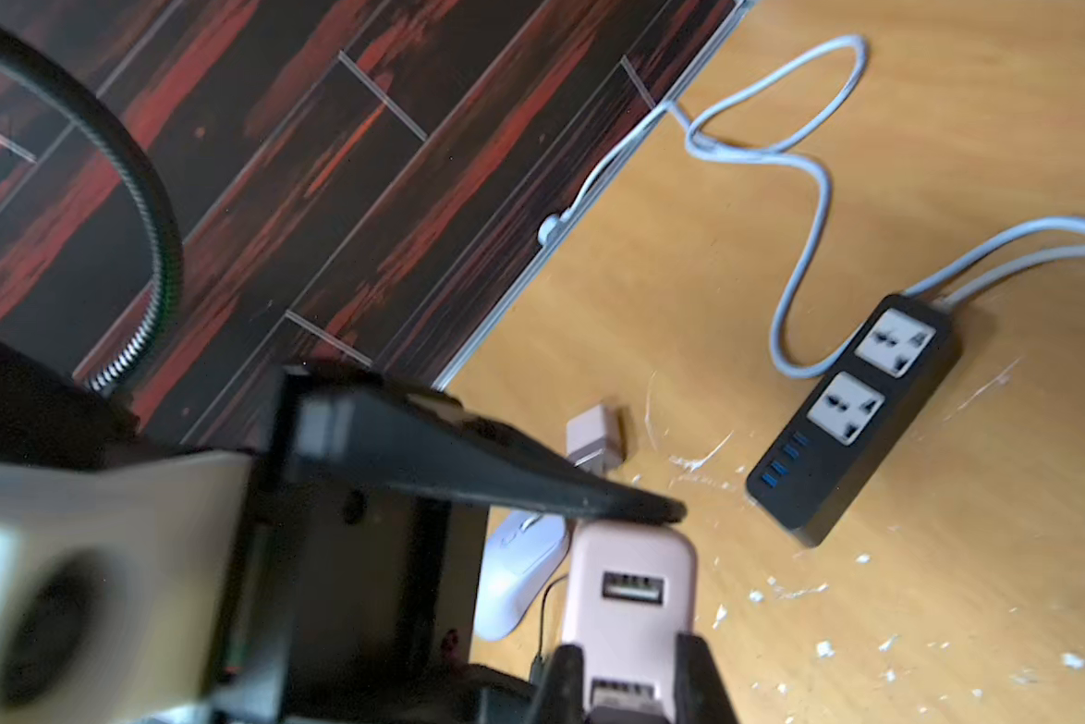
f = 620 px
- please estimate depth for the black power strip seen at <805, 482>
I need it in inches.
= 14.8
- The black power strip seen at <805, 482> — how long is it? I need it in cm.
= 15.5
